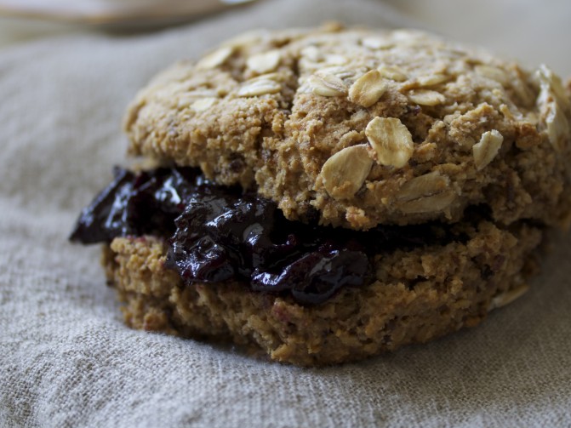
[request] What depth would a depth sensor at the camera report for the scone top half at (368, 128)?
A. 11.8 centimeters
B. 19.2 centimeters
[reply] B
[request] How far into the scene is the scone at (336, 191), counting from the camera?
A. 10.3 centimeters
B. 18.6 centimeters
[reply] B
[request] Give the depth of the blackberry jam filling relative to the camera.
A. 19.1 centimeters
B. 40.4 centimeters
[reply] A
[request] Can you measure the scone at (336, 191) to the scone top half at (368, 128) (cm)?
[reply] 1.2 centimeters.
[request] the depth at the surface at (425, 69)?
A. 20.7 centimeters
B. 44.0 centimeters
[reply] A
